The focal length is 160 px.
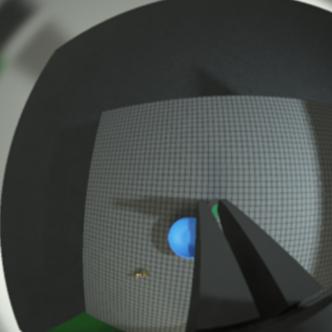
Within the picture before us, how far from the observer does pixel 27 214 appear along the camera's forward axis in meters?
1.858

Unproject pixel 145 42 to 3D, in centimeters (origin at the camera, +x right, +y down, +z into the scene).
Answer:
(-30.0, -184.4, 194.3)

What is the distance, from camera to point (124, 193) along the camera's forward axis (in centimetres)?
64.6

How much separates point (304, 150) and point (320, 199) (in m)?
0.199

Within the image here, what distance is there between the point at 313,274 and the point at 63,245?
2183 mm

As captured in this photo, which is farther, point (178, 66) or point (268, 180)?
point (178, 66)

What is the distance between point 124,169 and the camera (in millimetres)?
676

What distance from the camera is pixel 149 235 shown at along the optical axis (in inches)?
22.57

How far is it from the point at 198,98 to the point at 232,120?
17.6cm

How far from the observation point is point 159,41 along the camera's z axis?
185.9 centimetres

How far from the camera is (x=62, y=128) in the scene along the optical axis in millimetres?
1976

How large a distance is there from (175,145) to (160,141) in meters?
0.068

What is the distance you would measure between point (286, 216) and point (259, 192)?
0.137m

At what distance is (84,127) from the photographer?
1802mm

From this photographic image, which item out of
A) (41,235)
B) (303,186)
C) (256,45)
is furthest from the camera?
(41,235)

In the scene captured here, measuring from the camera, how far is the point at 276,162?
498 mm

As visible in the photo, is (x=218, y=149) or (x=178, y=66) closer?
(x=218, y=149)

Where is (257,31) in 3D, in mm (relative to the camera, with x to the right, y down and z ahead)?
(1259, -1857, 1446)

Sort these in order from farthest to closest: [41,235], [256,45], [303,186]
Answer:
[41,235]
[256,45]
[303,186]

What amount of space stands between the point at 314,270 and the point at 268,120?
0.628 meters

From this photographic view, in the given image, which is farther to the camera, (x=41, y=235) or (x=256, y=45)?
(x=41, y=235)

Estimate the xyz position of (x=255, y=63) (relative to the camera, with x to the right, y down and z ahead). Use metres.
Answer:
(0.972, -1.121, 1.341)

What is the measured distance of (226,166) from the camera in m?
0.554
